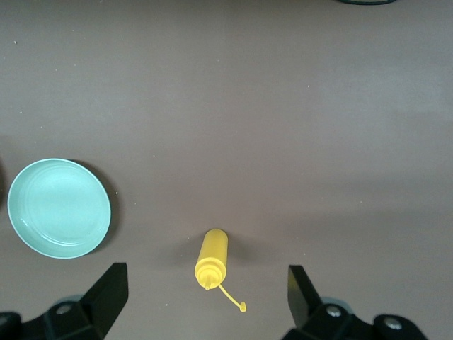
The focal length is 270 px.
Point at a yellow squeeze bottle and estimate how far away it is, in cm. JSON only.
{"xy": [211, 263], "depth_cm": 40.6}
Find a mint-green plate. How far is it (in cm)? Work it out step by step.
Location: (59, 205)
Edges: (8, 208), (110, 208)
Apparent size = 110 − 8 = 102 px
Physical size ≈ 19.9 cm
Distance = focal length × physical size / apparent size = 270 × 19.9 / 102 = 52.7 cm
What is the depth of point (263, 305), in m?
0.57
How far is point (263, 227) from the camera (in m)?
0.54
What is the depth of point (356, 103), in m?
0.50
